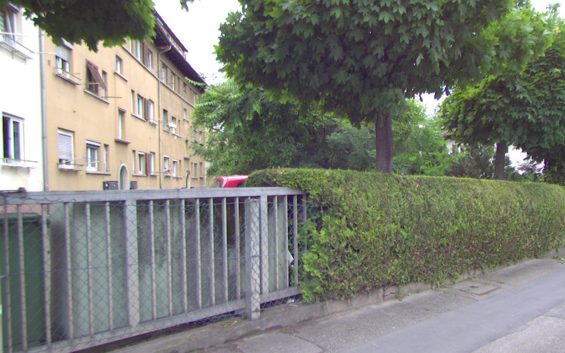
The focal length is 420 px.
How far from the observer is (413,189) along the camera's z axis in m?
5.57

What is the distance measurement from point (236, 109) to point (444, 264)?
9.78 meters

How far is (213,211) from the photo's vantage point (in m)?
3.69

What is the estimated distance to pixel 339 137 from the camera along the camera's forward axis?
12.6m

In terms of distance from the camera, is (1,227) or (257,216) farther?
(257,216)

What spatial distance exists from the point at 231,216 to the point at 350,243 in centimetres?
144

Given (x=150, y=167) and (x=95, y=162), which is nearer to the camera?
(x=95, y=162)

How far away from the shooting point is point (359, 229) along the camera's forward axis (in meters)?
4.66

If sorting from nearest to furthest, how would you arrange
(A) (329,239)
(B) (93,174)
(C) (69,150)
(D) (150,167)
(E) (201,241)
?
(E) (201,241) → (A) (329,239) → (C) (69,150) → (B) (93,174) → (D) (150,167)

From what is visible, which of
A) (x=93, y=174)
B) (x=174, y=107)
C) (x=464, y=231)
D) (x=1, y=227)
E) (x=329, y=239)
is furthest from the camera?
(x=174, y=107)

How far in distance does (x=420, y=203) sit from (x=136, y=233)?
3.75 m

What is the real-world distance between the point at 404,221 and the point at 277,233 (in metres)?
1.82

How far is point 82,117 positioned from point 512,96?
14128mm

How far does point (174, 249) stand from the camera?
3642 mm

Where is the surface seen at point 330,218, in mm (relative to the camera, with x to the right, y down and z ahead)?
(517, 437, 4508)

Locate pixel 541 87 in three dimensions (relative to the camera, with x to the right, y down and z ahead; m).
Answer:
(4.72, -1.56, 7.61)

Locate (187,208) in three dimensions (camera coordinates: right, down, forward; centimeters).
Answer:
(-82, 27, 364)

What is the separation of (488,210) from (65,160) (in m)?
12.6

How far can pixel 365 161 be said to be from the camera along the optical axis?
44.5 ft

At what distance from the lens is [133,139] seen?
21.6m

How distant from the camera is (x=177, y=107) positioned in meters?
31.1

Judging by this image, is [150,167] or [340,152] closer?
[340,152]

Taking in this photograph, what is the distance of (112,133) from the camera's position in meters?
18.7
